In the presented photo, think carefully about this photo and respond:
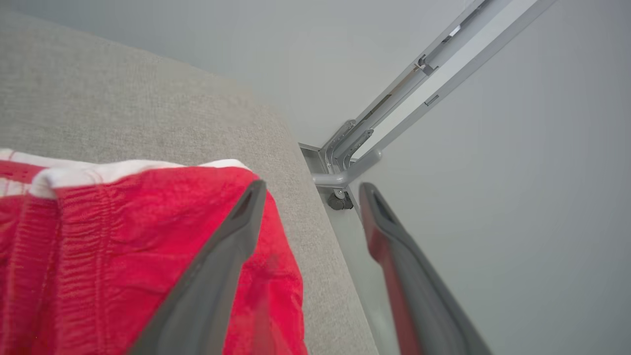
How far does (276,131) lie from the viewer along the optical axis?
11.53 inches

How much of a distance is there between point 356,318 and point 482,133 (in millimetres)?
473

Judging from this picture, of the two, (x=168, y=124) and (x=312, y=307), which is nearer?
(x=312, y=307)

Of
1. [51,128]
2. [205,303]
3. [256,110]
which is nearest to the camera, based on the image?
[205,303]

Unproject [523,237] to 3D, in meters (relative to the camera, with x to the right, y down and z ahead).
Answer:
(0.372, 0.111, 0.412)

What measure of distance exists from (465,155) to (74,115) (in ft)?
1.972

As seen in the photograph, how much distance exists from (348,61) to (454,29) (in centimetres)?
27.0

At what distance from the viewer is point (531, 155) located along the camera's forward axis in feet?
1.383

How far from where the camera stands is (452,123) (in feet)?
1.768

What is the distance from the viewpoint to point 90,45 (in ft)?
0.692

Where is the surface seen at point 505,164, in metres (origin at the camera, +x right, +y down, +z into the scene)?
(0.366, -0.020, 0.450)

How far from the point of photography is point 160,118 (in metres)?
0.200

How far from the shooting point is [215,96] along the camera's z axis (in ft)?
0.876

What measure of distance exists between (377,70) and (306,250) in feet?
1.851

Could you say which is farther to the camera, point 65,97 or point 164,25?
point 164,25

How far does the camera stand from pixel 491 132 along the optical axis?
47.7 centimetres

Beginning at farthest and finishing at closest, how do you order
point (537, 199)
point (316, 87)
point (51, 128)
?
point (316, 87)
point (537, 199)
point (51, 128)

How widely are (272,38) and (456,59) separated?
17.32 inches

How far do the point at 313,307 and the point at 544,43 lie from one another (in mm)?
600

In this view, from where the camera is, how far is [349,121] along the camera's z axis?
74.1 cm

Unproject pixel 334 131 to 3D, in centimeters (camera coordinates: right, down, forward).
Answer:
(6.7, -13.7, 75.7)

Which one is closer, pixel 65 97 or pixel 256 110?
pixel 65 97

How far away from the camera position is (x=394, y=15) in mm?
520
